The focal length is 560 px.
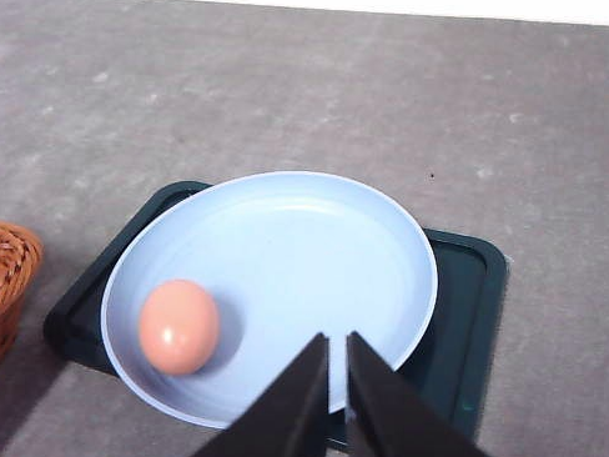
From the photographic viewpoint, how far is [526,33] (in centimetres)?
59.7

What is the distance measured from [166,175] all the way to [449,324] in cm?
26.6

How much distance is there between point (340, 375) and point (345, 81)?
0.48m

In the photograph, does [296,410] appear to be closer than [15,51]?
Yes

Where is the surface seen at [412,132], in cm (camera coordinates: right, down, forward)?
(9.4, -8.4, 48.7)

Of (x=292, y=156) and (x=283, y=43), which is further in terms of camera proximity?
(x=283, y=43)

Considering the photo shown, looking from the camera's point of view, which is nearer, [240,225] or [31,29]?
[240,225]

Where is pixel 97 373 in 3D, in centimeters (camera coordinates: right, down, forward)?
(-12.1, 8.6, 34.4)

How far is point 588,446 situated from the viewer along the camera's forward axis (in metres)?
0.28

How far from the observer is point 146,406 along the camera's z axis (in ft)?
1.07

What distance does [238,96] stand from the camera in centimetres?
55.6

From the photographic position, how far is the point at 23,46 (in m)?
0.68

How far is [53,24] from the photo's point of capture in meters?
0.72

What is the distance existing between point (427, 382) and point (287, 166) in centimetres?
22.5

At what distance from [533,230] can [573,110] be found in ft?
0.54

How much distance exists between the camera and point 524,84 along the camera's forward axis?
0.53 metres

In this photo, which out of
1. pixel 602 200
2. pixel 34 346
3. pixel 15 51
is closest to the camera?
pixel 34 346

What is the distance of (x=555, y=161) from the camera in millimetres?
440

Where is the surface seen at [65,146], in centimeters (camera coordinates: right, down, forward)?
(-21.5, -7.4, 52.1)

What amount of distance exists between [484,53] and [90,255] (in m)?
0.42

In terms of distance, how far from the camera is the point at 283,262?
38.0cm

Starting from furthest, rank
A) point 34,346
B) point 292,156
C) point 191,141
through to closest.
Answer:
point 191,141 → point 292,156 → point 34,346

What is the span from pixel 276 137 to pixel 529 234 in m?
0.23
